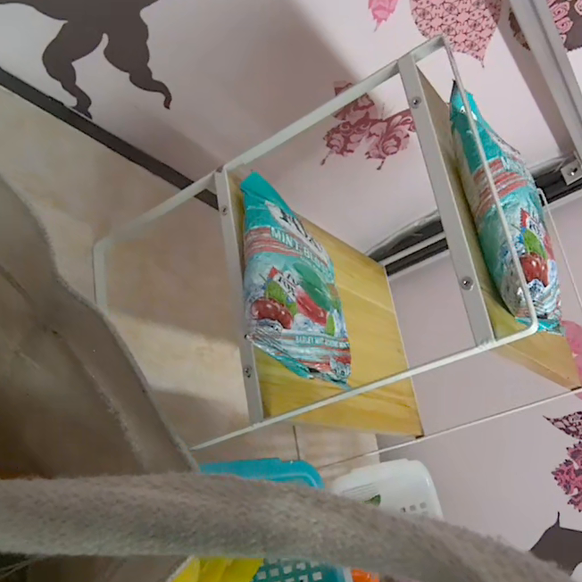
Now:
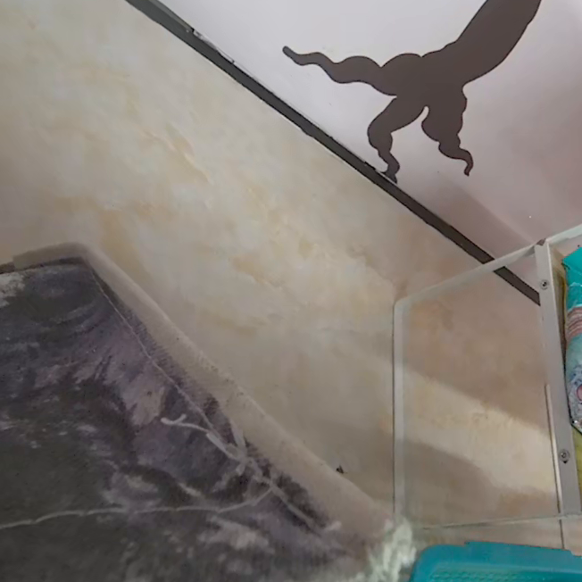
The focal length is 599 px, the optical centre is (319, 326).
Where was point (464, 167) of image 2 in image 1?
[163, 100]
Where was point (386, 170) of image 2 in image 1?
[76, 104]
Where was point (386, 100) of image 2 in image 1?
[57, 25]
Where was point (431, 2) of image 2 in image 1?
out of view
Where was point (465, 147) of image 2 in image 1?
[158, 79]
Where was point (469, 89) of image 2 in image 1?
[147, 15]
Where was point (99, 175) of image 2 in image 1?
out of view
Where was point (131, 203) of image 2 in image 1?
out of view
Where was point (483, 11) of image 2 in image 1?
out of view
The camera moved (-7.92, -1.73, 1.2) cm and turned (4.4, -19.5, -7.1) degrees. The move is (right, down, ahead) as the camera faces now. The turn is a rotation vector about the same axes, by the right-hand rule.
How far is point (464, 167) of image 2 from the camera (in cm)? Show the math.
Match in image 1: (163, 100)
Lens distortion: small, but non-square pixels can throw off triangulation
Depth by eye: about 68.2 cm
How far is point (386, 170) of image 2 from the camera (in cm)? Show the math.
Match in image 1: (76, 104)
Lens distortion: small, but non-square pixels can throw off triangulation
Depth by eye: about 67.4 cm
